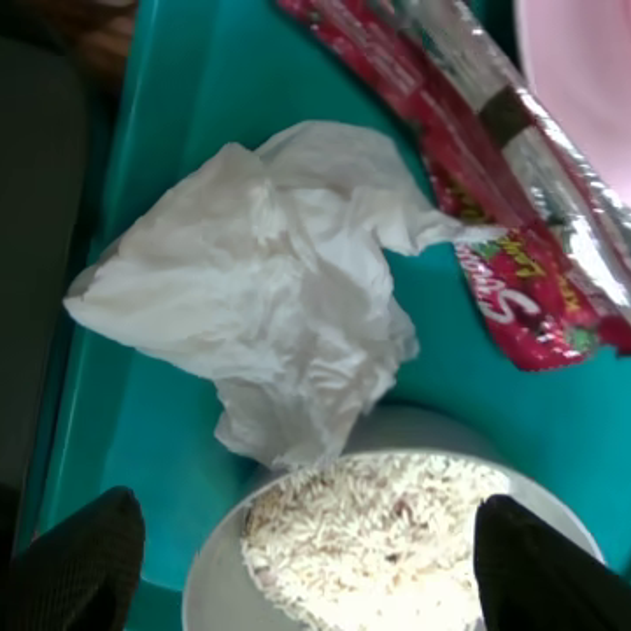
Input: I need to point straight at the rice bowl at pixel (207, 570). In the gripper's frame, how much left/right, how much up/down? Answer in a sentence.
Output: It's 3.2 centimetres to the left and 7.6 centimetres down in the gripper's frame.
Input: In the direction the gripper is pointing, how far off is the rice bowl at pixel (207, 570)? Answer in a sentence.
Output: Measured along the approach axis, the fingertips are short of the rice bowl at pixel (207, 570) by 5.3 centimetres.
